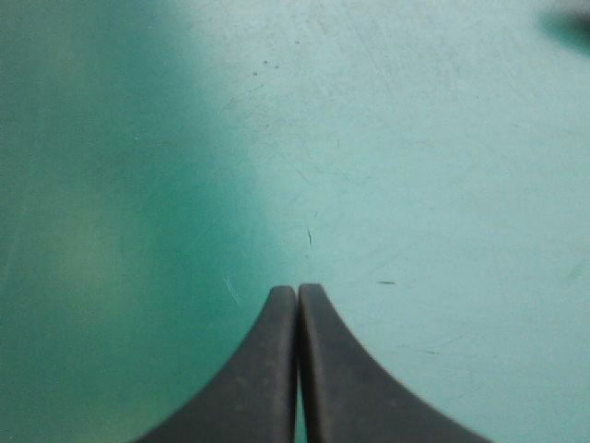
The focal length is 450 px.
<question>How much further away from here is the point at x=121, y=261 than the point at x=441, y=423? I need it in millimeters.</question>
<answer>About 211 millimetres</answer>
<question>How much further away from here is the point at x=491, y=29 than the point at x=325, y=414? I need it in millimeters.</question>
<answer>About 272 millimetres</answer>
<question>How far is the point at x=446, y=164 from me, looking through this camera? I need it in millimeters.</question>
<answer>About 284 millimetres</answer>
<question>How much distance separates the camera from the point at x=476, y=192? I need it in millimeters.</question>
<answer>About 273 millimetres</answer>
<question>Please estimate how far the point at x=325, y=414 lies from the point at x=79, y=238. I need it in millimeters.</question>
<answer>About 257 millimetres</answer>
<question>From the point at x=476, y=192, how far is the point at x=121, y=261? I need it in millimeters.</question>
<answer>About 215 millimetres</answer>
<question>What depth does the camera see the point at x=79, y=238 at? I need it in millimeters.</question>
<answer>About 283 millimetres</answer>
